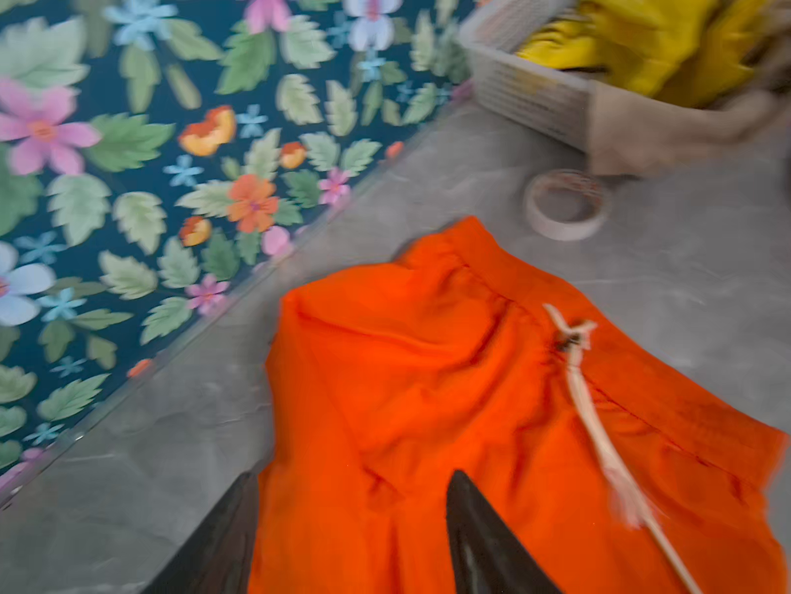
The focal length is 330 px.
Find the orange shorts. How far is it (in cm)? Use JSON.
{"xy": [415, 366], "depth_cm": 36.4}
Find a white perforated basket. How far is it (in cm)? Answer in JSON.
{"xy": [540, 95], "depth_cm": 43.4}
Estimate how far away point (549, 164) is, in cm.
46.9
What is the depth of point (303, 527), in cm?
27.2
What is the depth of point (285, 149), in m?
0.436
